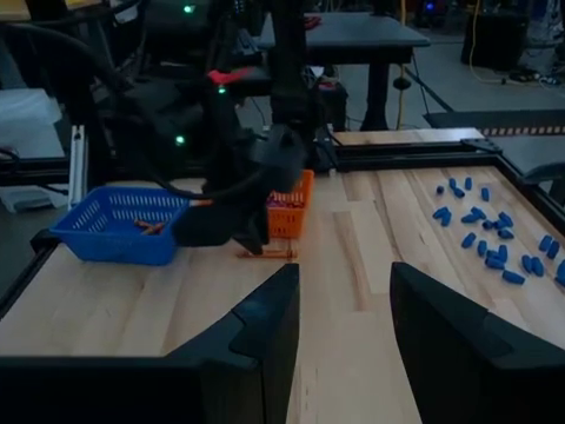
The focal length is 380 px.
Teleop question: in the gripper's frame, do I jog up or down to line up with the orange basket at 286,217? down
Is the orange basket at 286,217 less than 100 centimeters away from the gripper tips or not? yes
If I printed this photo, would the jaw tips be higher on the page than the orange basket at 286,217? no
